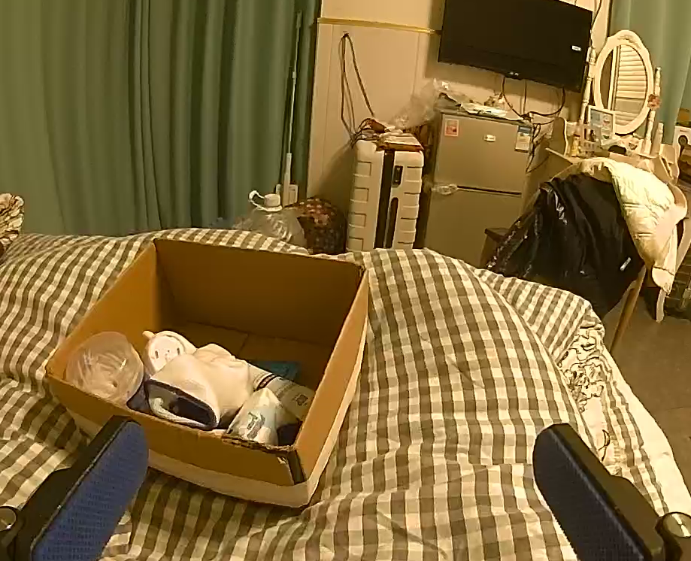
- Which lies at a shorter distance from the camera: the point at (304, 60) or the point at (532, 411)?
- the point at (532, 411)
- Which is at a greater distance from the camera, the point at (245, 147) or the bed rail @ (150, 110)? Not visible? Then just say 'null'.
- null
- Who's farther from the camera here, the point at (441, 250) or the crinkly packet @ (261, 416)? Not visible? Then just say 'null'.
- the point at (441, 250)
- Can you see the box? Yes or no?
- yes
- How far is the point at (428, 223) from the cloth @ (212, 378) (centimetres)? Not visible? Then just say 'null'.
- around 167 cm
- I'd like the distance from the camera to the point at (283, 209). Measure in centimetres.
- around 174 cm
